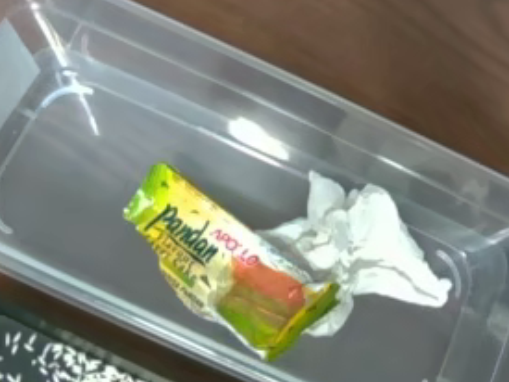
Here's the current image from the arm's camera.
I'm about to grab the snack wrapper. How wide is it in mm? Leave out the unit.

55

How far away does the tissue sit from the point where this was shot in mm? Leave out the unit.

339

